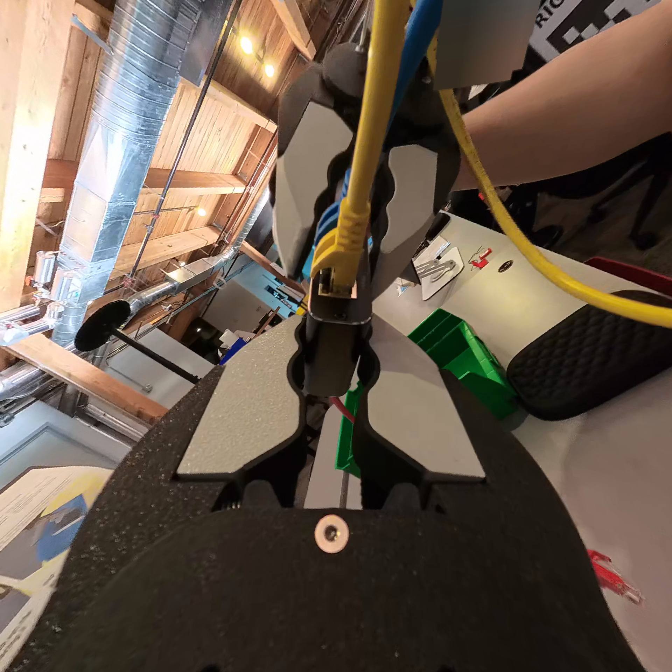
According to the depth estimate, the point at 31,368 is 2.59 meters from the camera.
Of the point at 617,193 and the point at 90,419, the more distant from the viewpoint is the point at 90,419.
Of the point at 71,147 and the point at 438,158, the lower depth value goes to the point at 438,158.
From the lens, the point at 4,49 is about 1.47 meters away.
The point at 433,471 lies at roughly 0.06 meters from the camera.
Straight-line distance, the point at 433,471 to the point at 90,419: 5.38 meters.
